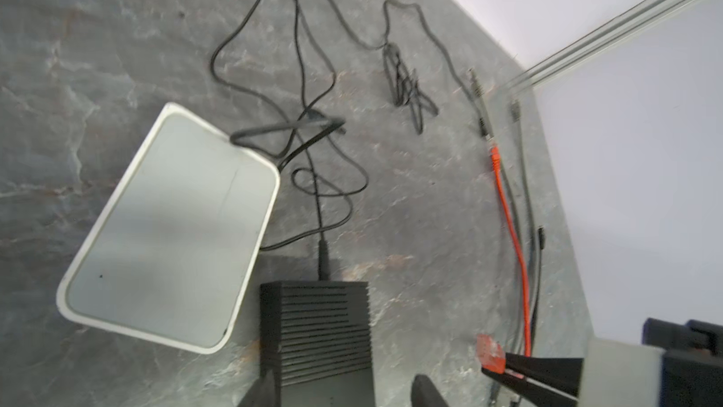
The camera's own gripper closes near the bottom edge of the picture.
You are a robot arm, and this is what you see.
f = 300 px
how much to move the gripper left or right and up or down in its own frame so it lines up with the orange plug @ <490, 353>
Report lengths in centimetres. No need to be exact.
right by 9 centimetres, down by 5 centimetres

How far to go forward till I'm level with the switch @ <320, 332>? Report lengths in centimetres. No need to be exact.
~7 centimetres

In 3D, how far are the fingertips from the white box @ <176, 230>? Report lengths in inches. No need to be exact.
~4 inches

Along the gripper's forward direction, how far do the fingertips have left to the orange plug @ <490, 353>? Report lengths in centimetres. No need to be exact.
~6 centimetres

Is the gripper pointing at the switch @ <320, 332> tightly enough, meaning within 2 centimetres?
no

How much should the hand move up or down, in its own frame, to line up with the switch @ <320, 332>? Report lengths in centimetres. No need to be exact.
down by 4 centimetres

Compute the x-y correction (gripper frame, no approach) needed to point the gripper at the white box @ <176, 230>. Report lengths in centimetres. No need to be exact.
left by 7 centimetres, up by 2 centimetres

